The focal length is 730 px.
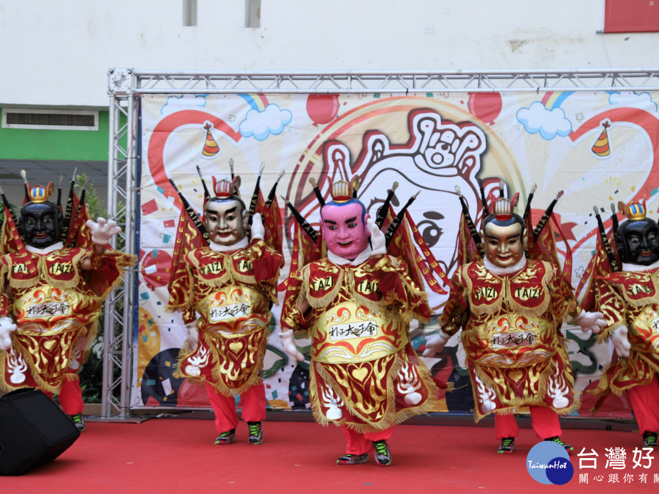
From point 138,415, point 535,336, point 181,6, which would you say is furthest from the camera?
point 181,6

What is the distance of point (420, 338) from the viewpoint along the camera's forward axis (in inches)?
212

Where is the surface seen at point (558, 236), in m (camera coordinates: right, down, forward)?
(1.64, -0.08, 5.21)

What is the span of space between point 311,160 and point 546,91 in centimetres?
177

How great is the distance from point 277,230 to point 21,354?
181cm

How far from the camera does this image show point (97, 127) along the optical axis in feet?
28.5

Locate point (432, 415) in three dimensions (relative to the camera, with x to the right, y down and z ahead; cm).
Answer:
(79, 129, 559)

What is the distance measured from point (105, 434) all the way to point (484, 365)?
8.25ft

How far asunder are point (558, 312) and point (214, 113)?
9.64 ft

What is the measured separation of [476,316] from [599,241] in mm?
1071

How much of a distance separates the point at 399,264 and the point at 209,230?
132 cm

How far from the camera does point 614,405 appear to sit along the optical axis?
516 centimetres

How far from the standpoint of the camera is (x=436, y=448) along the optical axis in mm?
4364

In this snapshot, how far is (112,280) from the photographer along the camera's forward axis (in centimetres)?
496

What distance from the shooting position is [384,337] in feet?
12.0

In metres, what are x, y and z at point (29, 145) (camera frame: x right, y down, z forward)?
(-3.54, -1.20, 8.63)

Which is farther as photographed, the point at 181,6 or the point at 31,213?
the point at 181,6

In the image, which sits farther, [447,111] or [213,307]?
[447,111]

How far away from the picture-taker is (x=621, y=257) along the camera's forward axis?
4.46 meters

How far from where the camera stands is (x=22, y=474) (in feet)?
11.6

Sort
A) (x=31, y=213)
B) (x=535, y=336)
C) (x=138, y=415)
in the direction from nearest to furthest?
(x=535, y=336), (x=31, y=213), (x=138, y=415)

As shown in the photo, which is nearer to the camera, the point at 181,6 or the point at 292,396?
the point at 292,396

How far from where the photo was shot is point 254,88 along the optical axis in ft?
18.3
